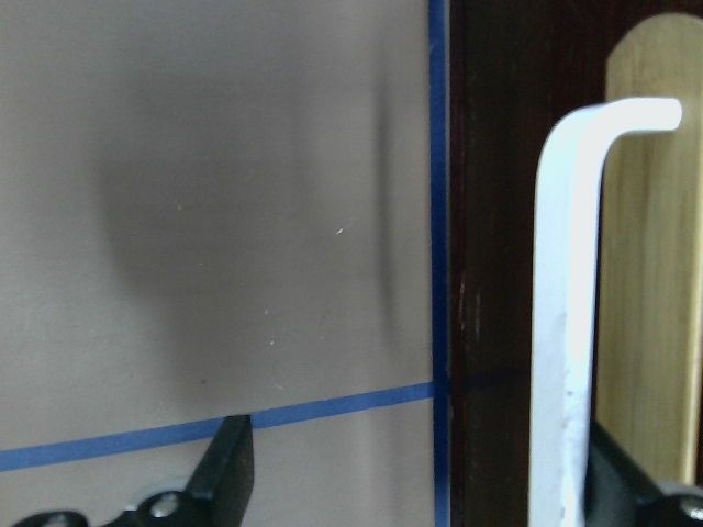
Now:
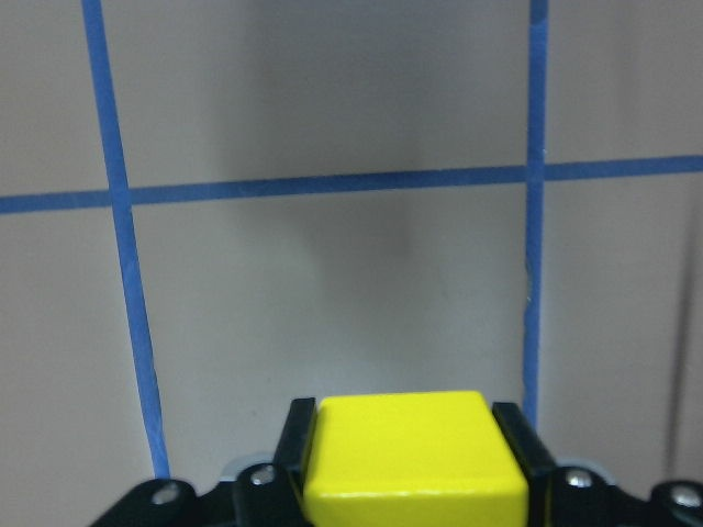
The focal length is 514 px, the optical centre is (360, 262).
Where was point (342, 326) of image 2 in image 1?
out of view
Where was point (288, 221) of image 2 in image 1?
out of view
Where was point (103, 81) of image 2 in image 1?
out of view
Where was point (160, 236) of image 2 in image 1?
out of view
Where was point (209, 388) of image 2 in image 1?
out of view
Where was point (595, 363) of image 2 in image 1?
[48, 219]
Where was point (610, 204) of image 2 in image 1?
out of view
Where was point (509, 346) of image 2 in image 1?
out of view
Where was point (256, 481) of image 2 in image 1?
on the gripper
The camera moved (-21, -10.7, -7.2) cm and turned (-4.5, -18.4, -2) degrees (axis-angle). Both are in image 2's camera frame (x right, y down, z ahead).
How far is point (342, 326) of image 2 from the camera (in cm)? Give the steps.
Match in image 1: out of view, so can't triangulate
Estimated depth ≈ 31.8 cm
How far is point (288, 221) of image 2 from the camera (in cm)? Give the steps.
Match in image 1: out of view, so can't triangulate
Estimated depth ≈ 30.5 cm
